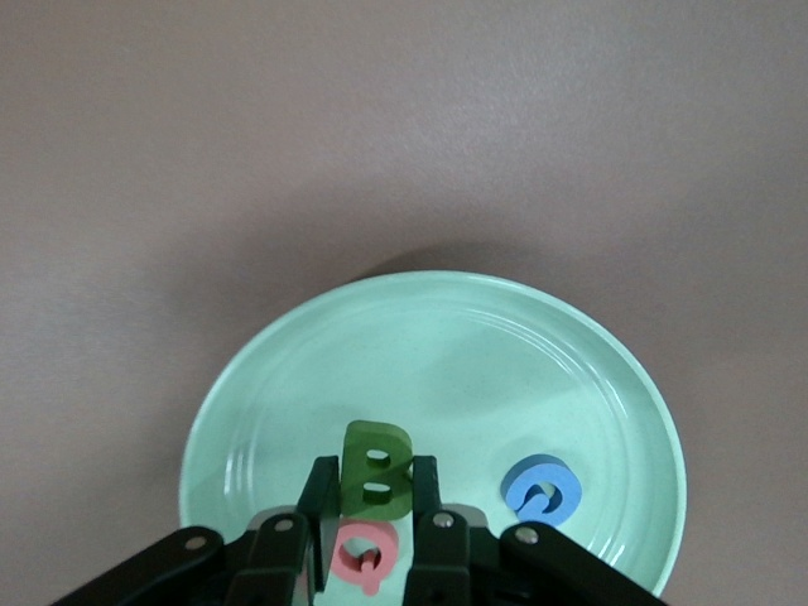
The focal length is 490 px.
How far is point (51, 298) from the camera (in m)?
0.201
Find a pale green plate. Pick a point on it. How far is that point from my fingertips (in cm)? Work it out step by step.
Where the fingertips would meet: pixel (374, 482), depth ≈ 16.4 cm
Pale green plate: pixel (493, 371), depth ≈ 20.1 cm
Ahead = object depth − fingertip depth = 20.1 − 16.4 = 3.7 cm
Right of the fingertips ≈ 4.6 cm
Down from the fingertips ≈ -3.2 cm
Total distance = √(ahead² + right² + down²) = √(3.7² + 4.6² + (-3.2)²) = 6.7 cm
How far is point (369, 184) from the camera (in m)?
0.190
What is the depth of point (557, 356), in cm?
19.7
